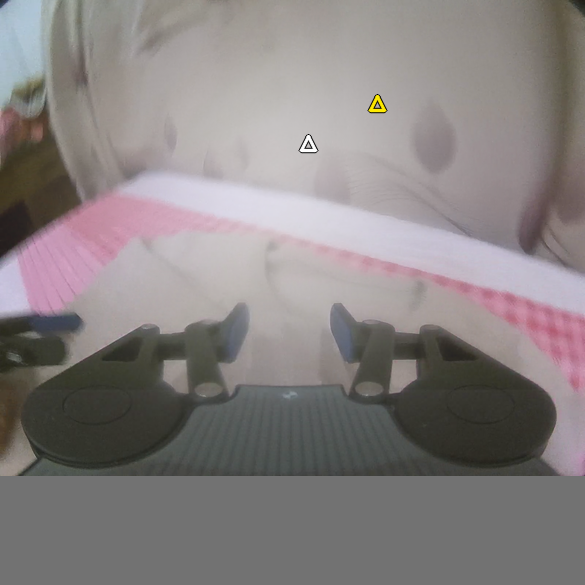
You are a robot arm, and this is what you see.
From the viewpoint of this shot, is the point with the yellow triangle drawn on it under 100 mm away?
no

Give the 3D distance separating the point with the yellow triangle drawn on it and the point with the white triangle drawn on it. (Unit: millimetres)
115 mm

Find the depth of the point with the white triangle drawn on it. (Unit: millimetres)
361 mm

